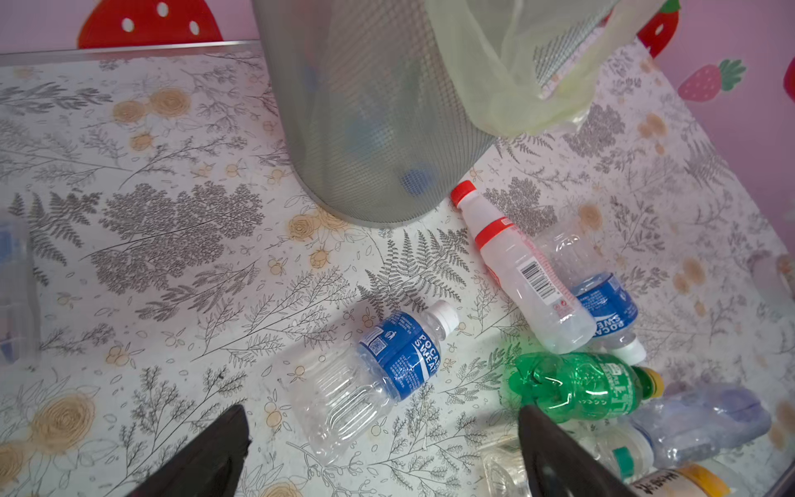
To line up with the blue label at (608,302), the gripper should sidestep right.
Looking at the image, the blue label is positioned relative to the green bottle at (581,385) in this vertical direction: up.
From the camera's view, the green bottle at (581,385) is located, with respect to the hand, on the right.
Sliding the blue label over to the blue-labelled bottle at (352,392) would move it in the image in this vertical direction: down.
